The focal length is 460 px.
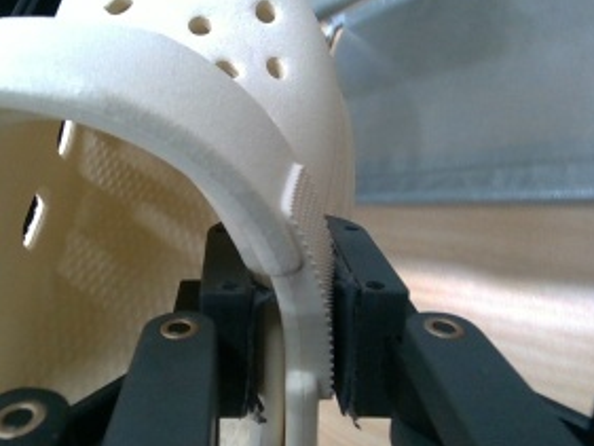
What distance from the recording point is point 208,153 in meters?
0.067

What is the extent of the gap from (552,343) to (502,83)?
19.9 cm

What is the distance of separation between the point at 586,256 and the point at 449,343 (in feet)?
0.815

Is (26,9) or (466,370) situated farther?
(26,9)

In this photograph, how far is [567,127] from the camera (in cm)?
31.5

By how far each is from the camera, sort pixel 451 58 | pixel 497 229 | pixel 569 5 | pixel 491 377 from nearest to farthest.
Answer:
1. pixel 491 377
2. pixel 497 229
3. pixel 569 5
4. pixel 451 58

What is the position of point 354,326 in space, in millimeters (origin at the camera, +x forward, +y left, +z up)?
(77, -9, -17)

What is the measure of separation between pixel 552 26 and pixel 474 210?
0.146 meters

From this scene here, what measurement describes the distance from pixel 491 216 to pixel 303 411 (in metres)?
0.286

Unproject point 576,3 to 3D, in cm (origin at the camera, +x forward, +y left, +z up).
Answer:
(34.9, -19.4, 15.5)

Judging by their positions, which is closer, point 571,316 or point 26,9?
point 571,316

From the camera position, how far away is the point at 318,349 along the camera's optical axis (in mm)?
79

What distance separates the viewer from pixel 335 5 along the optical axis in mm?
590

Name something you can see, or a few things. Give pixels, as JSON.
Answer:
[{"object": "clog", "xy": [113, 174]}]

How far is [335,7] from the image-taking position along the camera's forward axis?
59.2 cm

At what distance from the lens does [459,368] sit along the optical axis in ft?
0.212

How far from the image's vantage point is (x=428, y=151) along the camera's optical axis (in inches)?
15.67

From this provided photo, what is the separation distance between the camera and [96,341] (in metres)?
0.154
